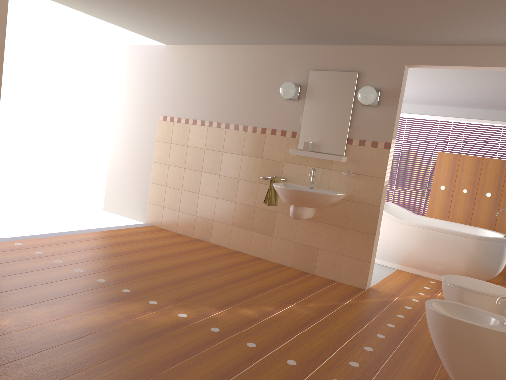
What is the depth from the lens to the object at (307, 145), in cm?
436.6
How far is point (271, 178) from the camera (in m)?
4.463
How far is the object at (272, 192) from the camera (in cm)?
446.4
